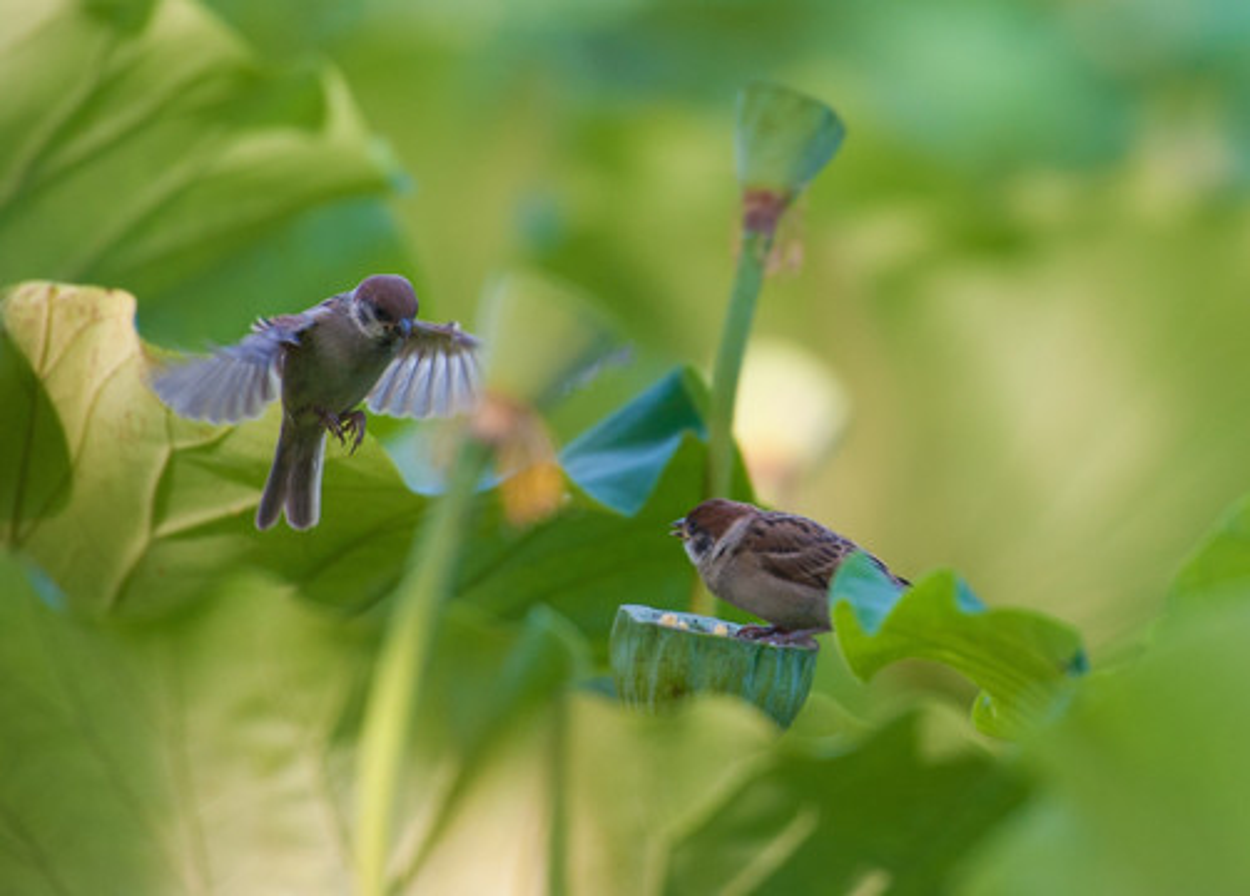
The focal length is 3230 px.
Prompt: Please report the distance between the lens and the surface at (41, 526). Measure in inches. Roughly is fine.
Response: 67 inches

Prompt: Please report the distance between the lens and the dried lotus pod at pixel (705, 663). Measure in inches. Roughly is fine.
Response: 60 inches

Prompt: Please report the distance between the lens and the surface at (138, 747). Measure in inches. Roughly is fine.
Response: 55 inches

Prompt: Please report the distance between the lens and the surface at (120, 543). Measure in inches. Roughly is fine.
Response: 67 inches

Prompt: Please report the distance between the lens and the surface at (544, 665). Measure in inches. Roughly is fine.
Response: 53 inches

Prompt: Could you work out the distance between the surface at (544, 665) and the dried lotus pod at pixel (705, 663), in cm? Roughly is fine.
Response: 19 centimeters

